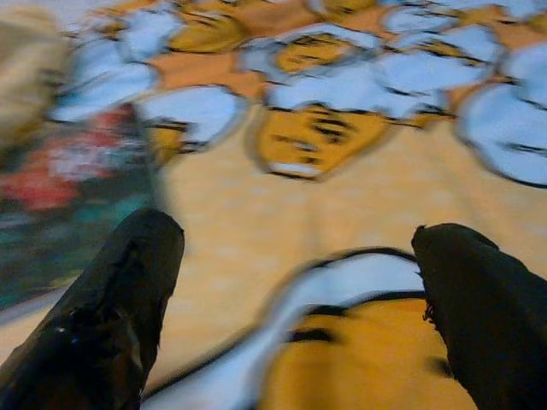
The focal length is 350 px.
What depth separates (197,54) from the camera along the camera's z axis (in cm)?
48.5

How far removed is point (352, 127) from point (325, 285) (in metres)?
0.174

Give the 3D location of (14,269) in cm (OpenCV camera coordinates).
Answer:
(-17.8, 4.5, 24.0)

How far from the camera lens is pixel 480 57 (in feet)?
1.290

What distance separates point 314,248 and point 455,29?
16.89 inches

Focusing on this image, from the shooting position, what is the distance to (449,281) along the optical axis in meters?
0.083

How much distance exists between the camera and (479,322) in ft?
0.237

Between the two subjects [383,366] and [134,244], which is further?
[383,366]

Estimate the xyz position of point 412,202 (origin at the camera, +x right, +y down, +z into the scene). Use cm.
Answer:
(9.5, -0.1, 23.4)

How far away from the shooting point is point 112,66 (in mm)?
472

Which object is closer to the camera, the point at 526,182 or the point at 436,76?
the point at 526,182

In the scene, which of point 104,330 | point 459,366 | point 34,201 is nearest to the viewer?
point 104,330

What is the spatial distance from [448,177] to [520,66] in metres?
0.221

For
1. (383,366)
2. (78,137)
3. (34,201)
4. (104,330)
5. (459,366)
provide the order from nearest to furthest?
(104,330), (459,366), (383,366), (34,201), (78,137)

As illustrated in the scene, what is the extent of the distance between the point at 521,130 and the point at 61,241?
1.217 feet

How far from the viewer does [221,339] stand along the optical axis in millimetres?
183

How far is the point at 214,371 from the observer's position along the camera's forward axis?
0.566 ft

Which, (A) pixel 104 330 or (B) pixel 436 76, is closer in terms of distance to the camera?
(A) pixel 104 330

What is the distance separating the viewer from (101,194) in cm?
28.0

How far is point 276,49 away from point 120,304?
0.477 m

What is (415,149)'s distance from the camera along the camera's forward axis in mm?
278

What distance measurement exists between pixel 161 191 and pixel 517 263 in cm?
25.4

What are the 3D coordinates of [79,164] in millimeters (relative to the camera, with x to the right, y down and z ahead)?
(-175, -36, 314)
